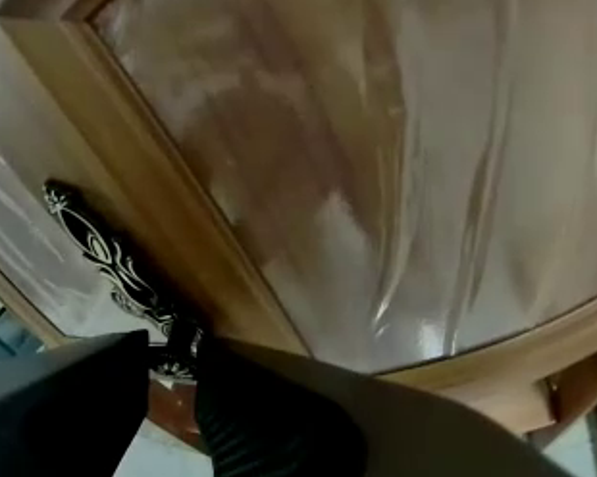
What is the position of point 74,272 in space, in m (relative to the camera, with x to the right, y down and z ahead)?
(-0.146, 0.028, 0.155)

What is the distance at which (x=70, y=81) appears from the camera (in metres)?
0.073

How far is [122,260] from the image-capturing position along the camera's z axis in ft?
0.367

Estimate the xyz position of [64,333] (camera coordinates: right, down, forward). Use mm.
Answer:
(-240, 116, 241)

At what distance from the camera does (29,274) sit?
170mm

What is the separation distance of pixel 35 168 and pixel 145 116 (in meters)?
0.066

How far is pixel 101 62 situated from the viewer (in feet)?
0.239

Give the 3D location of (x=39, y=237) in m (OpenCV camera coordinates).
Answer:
(-0.160, 0.005, 0.135)

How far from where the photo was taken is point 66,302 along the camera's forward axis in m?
0.190

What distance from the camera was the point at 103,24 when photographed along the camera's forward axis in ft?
0.219

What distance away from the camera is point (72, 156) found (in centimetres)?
9.0

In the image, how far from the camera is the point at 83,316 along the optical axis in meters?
0.200

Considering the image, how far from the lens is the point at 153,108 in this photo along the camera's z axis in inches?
3.41
